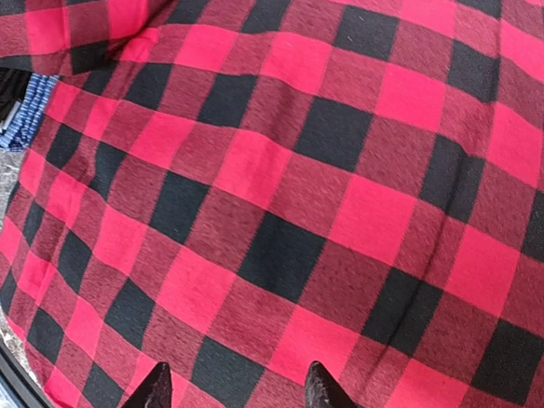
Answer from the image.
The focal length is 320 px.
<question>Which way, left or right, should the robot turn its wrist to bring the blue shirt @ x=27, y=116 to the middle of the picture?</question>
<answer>left</answer>
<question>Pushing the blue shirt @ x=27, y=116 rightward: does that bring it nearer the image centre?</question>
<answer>yes</answer>
